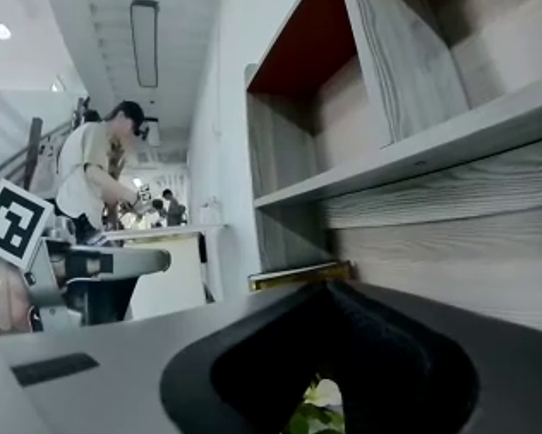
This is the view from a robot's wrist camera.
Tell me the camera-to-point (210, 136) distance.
1.819 m

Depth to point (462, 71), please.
0.184 m

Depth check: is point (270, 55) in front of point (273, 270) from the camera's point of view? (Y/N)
Y

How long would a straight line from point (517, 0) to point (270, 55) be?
0.317 m

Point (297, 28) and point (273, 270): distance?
0.361 m

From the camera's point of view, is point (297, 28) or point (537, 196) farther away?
Point (297, 28)

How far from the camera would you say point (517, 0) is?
0.109 m

